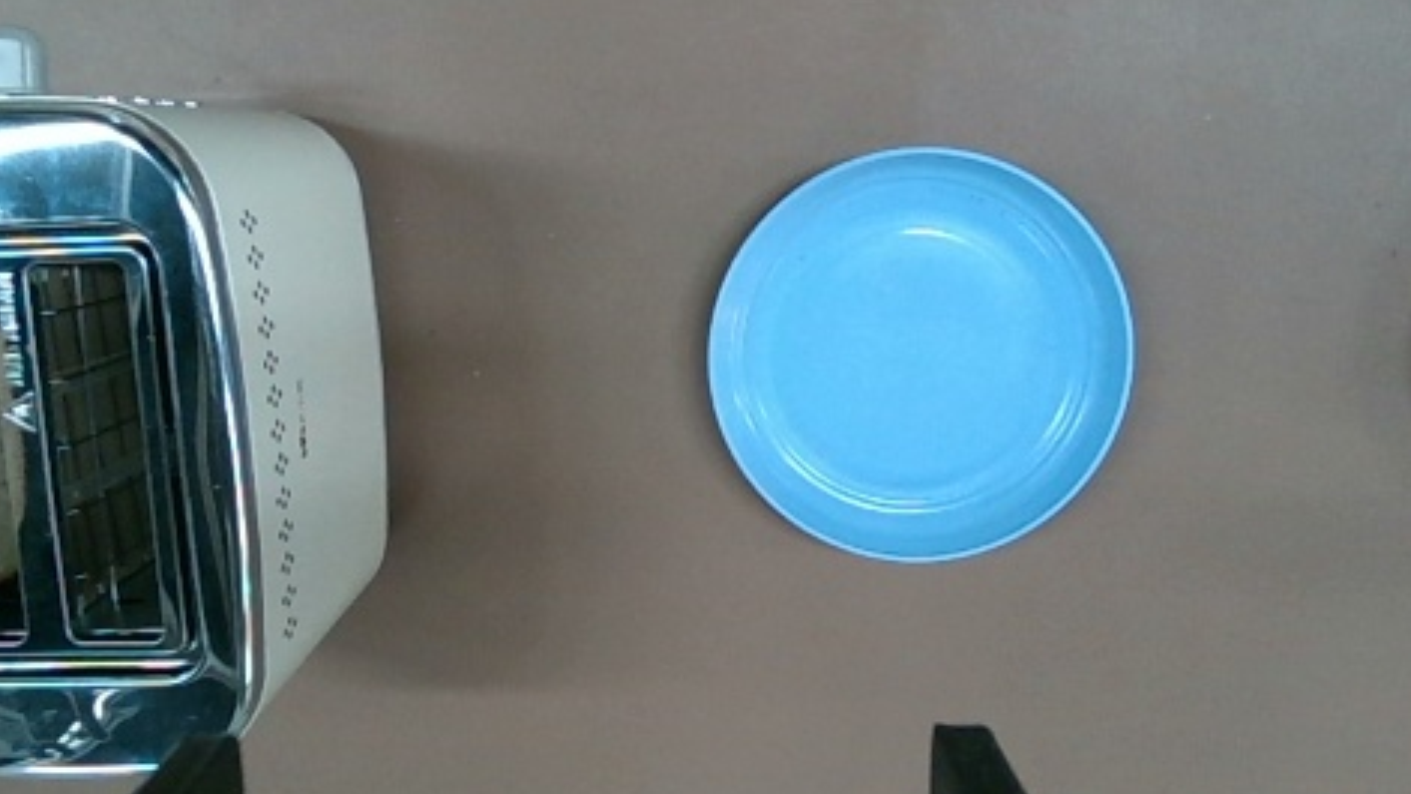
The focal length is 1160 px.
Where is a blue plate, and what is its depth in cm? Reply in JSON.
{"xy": [921, 319], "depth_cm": 55.8}
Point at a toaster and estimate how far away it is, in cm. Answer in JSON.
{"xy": [163, 259], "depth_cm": 39.4}
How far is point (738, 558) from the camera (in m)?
0.587
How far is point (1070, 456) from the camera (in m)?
0.555
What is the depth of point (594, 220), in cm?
56.4
